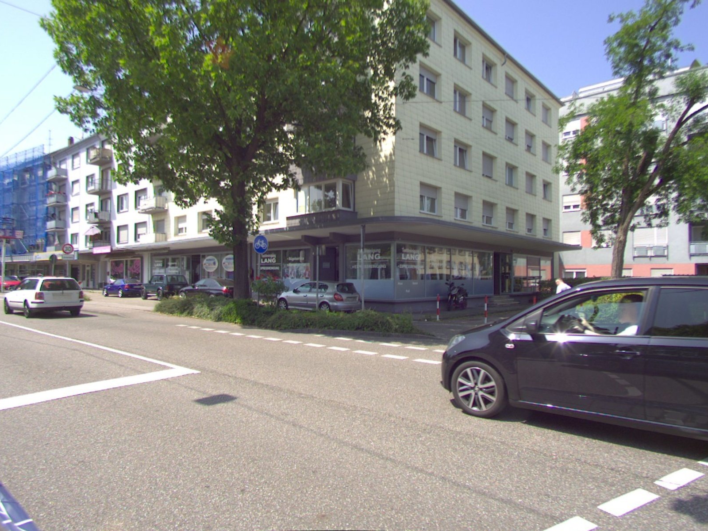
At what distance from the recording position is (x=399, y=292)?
19.5m

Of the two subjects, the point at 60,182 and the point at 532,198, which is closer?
the point at 532,198

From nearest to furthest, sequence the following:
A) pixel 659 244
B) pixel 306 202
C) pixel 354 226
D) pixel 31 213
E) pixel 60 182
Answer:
pixel 354 226 < pixel 306 202 < pixel 659 244 < pixel 60 182 < pixel 31 213

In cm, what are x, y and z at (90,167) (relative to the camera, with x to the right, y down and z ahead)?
(-2542, -918, 4166)

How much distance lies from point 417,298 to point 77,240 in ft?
138

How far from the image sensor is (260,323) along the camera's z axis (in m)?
13.2

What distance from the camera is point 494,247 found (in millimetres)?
27263

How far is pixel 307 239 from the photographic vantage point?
2228cm

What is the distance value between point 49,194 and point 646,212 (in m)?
57.0

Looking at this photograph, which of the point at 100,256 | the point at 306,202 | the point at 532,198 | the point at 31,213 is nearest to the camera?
the point at 306,202

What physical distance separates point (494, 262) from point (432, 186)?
24.5 ft

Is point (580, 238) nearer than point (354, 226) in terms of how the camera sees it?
No

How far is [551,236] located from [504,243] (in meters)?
12.1

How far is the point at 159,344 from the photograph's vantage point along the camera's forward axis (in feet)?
34.0

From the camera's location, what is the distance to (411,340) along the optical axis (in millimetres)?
11680

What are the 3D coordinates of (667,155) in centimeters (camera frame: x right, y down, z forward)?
(1432, -491, 2074)

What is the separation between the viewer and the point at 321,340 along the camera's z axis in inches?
452

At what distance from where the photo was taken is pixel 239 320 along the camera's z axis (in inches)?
545

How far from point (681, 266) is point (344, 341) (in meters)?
39.8

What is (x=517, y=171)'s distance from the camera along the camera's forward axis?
30.0 meters

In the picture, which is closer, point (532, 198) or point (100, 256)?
point (532, 198)

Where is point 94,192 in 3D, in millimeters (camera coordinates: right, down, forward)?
(-26459, -7244, 44047)

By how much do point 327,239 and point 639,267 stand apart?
110ft
